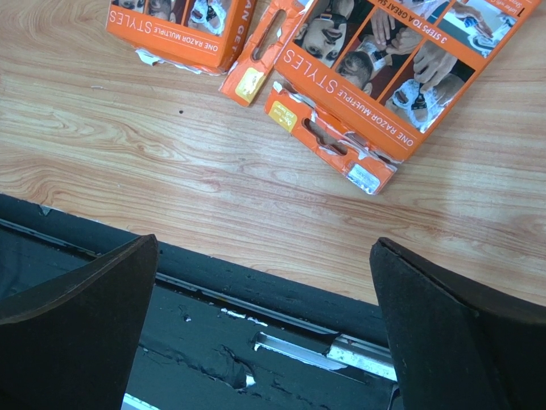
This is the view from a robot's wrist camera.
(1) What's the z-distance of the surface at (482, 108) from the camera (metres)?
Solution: Looks like 0.213 m.
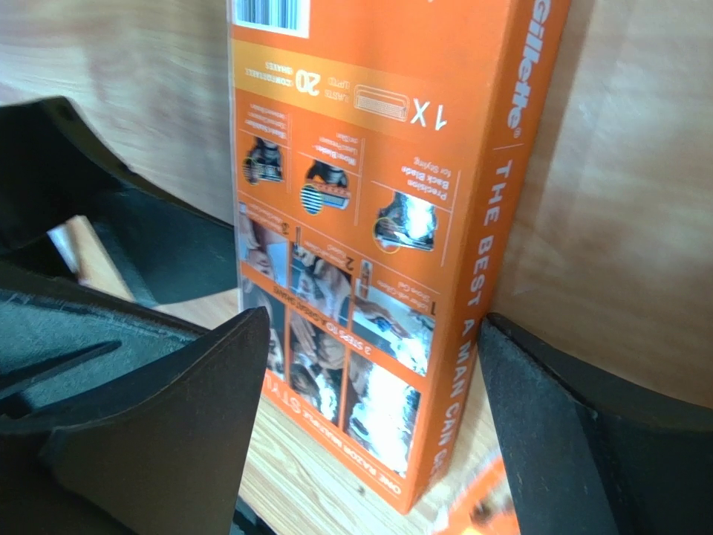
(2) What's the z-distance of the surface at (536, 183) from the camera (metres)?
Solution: Looks like 0.127 m.
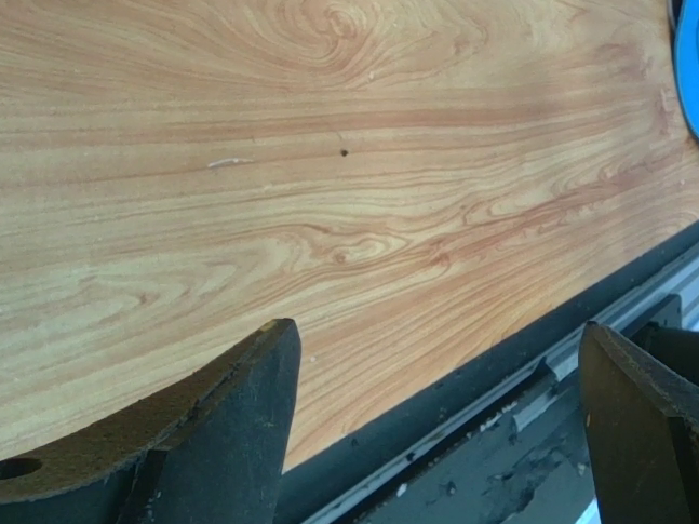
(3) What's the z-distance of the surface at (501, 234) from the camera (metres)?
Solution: Looks like 0.382 m.
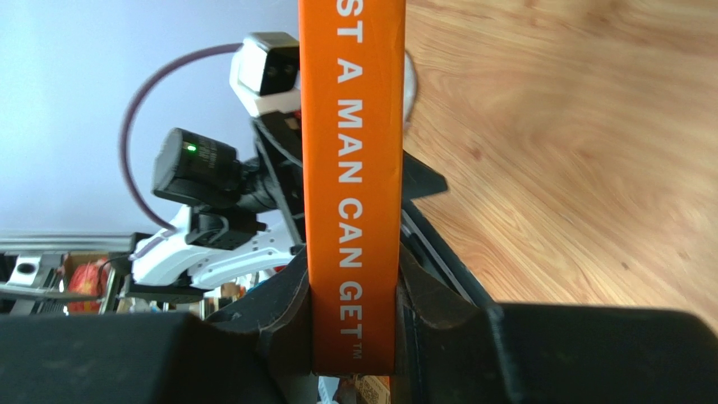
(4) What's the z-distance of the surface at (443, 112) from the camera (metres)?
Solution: Looks like 0.474 m.
